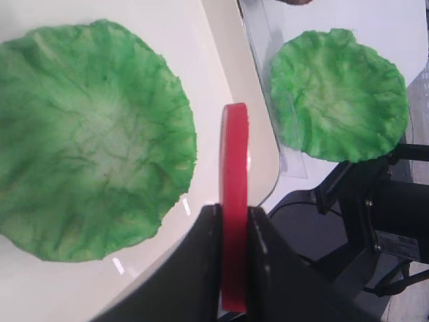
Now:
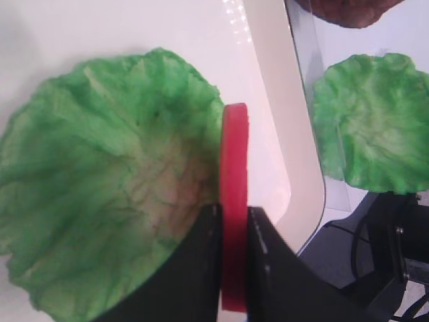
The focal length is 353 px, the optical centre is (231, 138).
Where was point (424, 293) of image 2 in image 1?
[396, 264]
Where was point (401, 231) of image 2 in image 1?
[370, 204]
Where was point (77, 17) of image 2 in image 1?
out of view
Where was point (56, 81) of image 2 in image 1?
[9, 44]
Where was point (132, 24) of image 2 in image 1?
[85, 1]
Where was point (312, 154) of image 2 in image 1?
[267, 124]
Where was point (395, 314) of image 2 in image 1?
[367, 285]
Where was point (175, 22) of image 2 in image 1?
[127, 0]
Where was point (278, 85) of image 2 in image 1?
[233, 60]
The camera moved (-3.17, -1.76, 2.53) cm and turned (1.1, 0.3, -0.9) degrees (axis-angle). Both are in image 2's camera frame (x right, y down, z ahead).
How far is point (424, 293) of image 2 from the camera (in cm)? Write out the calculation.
In image 1: (396, 264)
Lens distortion: small
Without the rotation = (396, 264) rotated by (-1.1, -0.3, 0.9) degrees = (393, 274)
Parallax in x = 393 − 424 = -31 px
Pixels from centre = 393 − 231 = 162 px
Depth = (focal length × move right − pixels from centre × move ahead) / parallax = (353 × (-3.17) − 162 × 2.53) / (-31) = (-1119.01 − 409.86) / (-31) = -1528.87 / (-31) = 49.3 cm
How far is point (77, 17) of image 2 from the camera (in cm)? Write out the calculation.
In image 1: out of view, so can't triangulate
Estimated depth ≈ 14.7 cm
